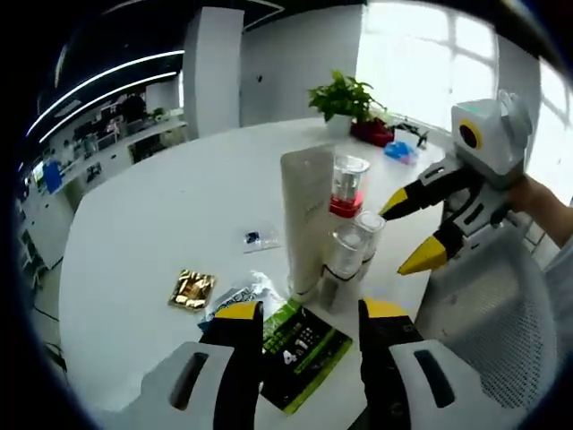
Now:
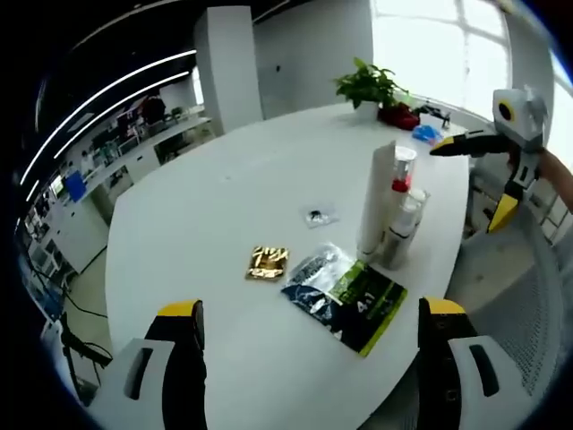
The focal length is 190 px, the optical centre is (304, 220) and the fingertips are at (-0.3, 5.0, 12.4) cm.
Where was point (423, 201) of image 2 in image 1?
[376, 230]
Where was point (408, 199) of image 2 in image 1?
[352, 229]
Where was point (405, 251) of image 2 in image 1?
[350, 292]
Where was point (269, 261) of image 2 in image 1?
[193, 288]
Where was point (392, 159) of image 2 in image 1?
[329, 171]
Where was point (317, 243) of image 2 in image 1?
[248, 272]
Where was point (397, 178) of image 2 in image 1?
[341, 198]
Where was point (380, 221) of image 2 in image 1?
[315, 253]
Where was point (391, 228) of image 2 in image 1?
[328, 267]
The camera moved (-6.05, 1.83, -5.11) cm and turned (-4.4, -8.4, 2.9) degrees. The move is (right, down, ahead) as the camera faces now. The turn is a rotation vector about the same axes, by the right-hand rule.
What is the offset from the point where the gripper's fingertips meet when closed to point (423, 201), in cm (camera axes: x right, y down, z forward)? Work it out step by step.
Match in image 1: (376, 230)
Lens distortion: too large to triangulate
Depth by eye ~ 20.5 cm
Right of the camera ~ 15.1 cm
Down from the camera ~ -2.5 cm
Offset = (right, down, depth) - fingertips = (15.1, -2.5, 20.5) - (-0.3, 5.0, 12.4) = (15.4, -7.5, 8.1) cm
Between the fingers? no
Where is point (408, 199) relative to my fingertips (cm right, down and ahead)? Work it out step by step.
Match in image 1: (352, 229)
Lens distortion: too large to triangulate
Depth by eye ~ 20.8 cm
Right of the camera ~ 12.8 cm
Down from the camera ~ -2.6 cm
Offset = (right, down, depth) - fingertips = (12.8, -2.6, 20.8) - (-0.3, 5.0, 12.4) = (13.1, -7.6, 8.4) cm
Between the fingers? no
